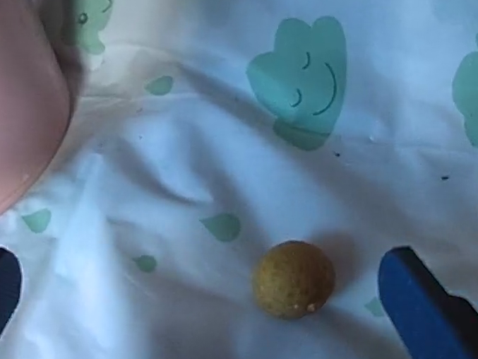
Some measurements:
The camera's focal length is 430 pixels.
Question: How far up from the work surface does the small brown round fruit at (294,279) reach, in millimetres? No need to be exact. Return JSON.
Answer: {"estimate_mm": 17}

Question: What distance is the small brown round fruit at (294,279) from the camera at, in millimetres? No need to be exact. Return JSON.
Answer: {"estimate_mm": 117}

